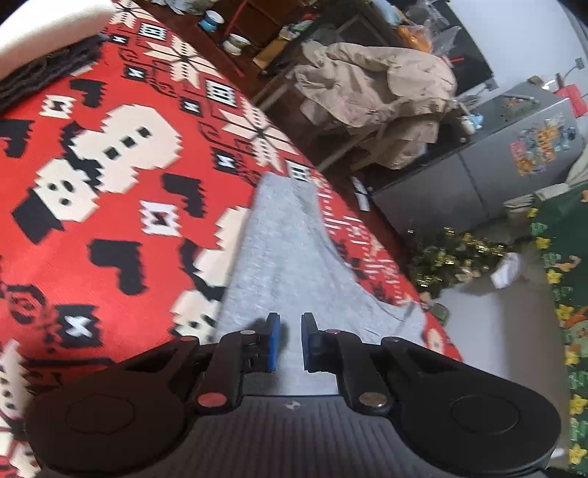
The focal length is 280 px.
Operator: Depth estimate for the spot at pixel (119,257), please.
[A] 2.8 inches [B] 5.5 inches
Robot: B
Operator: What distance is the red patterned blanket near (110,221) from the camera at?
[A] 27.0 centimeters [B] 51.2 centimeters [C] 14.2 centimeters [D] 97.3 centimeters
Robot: C
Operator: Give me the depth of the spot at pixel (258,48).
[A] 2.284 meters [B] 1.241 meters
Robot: B
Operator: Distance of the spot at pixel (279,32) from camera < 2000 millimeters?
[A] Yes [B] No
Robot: A
